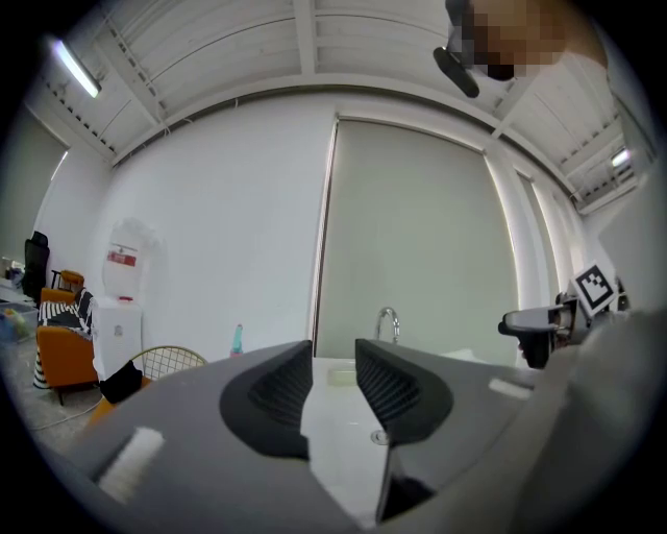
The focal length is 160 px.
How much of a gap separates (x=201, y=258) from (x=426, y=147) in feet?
5.73

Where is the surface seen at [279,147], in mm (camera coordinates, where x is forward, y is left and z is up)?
(766, 329, 694)

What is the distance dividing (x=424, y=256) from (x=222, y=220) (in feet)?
3.59

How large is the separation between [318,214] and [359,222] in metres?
0.28

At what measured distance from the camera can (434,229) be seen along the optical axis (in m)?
0.87

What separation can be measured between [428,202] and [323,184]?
0.70 metres

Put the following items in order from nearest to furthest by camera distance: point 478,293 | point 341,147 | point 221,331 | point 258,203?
point 221,331 < point 258,203 < point 478,293 < point 341,147

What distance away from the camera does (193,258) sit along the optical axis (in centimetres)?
62.1

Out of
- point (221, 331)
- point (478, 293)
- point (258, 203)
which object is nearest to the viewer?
point (221, 331)

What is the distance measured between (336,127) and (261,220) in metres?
1.05

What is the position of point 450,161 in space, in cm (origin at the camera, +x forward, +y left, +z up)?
(100.7, -97.1, 88.6)

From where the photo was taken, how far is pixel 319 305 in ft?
2.46

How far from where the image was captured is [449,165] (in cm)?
99.5

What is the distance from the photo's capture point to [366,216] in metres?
0.87

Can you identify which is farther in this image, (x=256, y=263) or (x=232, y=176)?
(x=232, y=176)

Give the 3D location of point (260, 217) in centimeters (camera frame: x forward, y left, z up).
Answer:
(66.1, 34.7, 22.1)

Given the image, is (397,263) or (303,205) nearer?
(303,205)

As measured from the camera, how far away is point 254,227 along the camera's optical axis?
65.0 centimetres

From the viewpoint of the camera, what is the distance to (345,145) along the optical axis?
99.2cm

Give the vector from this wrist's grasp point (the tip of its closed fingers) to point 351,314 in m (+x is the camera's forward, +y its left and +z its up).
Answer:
(0.643, -0.070, -0.188)

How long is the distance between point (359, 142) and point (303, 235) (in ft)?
3.07

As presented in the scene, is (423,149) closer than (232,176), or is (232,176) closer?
(232,176)

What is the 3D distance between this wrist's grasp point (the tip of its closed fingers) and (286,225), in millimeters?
627

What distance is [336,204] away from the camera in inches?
34.58

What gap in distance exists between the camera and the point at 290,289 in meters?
0.59

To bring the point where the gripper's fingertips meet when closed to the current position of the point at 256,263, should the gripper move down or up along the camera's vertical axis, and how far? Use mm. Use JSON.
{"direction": "up", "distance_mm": 63}

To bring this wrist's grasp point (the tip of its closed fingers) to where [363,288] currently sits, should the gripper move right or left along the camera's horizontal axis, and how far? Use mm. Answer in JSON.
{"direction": "right", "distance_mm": 130}
